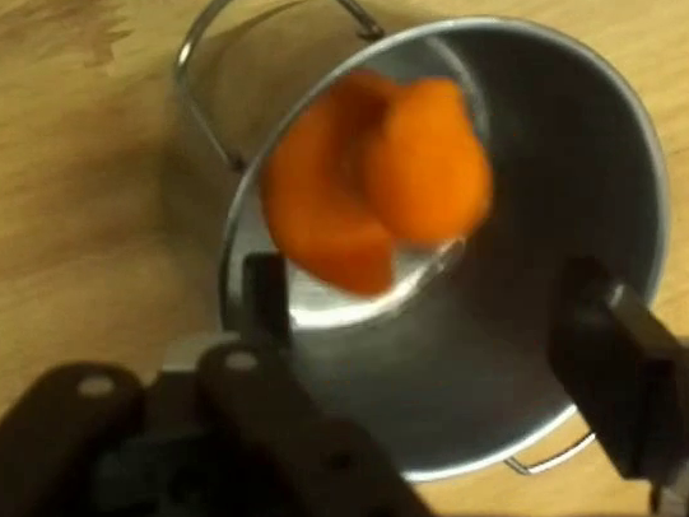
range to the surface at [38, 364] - 9.1 in.
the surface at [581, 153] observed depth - 8.2 in.
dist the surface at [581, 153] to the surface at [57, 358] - 5.3 in.
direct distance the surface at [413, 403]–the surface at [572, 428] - 4.1 in.
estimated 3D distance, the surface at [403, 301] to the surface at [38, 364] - 3.7 in.
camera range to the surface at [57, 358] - 9.2 in.
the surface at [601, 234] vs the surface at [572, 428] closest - The surface at [601, 234].
